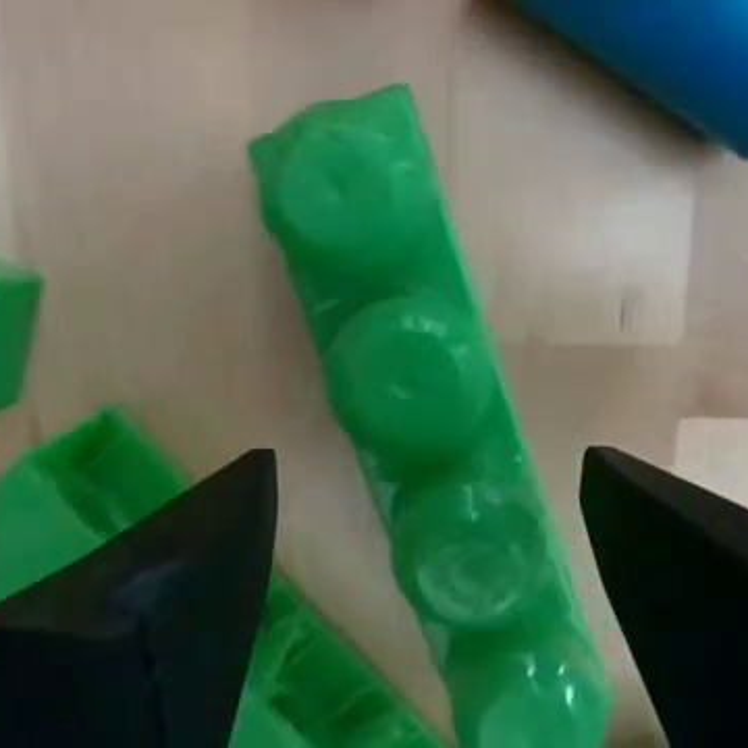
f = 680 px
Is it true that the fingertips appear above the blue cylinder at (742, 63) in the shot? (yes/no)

no

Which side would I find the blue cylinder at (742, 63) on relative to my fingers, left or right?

right

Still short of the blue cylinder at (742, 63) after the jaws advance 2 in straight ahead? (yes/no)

no

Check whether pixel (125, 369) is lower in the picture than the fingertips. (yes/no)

no

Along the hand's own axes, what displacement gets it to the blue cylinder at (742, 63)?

1.8 in right, 2.5 in up, 0.7 in forward

